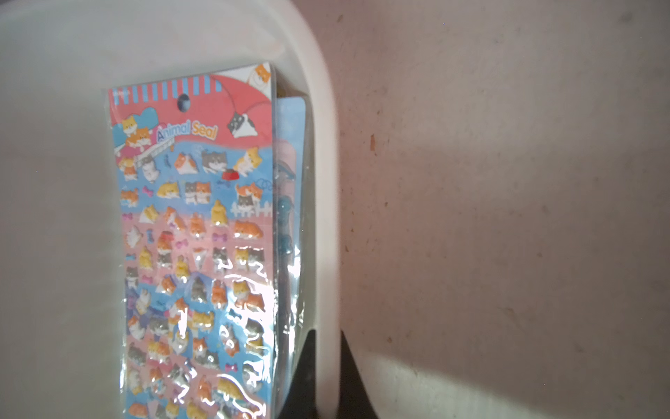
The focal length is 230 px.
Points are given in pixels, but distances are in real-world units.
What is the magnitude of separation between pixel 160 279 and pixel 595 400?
0.197m

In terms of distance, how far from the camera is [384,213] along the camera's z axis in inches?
4.46

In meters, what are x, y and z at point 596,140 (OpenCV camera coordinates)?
(0.099, -0.023, 0.085)

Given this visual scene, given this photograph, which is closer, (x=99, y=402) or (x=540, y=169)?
(x=540, y=169)

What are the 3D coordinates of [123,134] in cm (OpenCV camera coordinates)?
(-10.8, -3.7, 12.6)

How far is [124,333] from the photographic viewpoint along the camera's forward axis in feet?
0.472

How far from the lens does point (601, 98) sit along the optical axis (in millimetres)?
84

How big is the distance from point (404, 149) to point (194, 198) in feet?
0.344

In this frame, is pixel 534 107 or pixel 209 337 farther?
pixel 209 337

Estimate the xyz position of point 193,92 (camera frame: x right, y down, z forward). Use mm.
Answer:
(-62, -52, 112)

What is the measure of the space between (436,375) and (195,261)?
0.417 ft

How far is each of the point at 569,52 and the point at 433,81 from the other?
4.6cm

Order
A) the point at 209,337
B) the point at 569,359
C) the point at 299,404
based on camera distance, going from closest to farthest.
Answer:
the point at 299,404 < the point at 569,359 < the point at 209,337

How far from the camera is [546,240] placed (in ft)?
0.299

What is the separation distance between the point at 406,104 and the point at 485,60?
1.32 inches

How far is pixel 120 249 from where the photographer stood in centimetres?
14.7

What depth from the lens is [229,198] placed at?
4.42 inches

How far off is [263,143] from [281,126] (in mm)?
11

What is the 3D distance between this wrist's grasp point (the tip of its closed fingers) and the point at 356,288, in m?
0.032

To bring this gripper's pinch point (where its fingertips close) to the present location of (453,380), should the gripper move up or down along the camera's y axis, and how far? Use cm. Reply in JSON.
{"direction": "down", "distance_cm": 2.0}

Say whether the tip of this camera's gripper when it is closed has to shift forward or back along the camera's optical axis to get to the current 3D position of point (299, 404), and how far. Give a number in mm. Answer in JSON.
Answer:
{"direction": "back", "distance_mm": 35}

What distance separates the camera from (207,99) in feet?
0.361

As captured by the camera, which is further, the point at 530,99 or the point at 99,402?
the point at 99,402

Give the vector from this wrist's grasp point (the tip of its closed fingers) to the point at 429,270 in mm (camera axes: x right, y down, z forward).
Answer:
(48, -24, 12)

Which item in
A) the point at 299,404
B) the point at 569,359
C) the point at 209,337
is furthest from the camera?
the point at 209,337

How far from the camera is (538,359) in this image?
9.3cm

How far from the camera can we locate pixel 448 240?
0.340 feet
